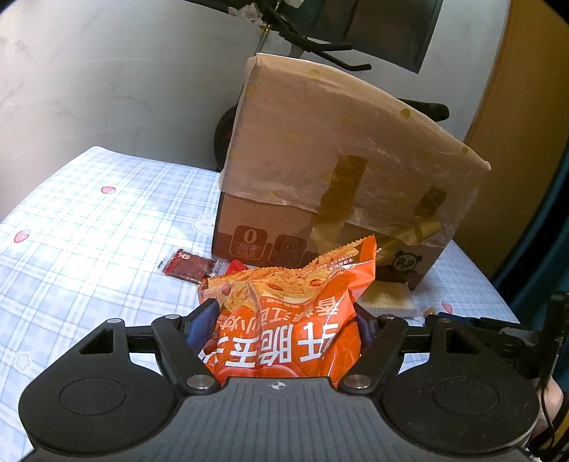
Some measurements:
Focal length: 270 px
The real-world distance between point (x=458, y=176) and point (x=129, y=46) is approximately 1128 mm.
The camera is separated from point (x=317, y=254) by 301 mm.
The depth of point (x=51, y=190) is 298 mm.
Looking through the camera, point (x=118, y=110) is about 851 mm away.
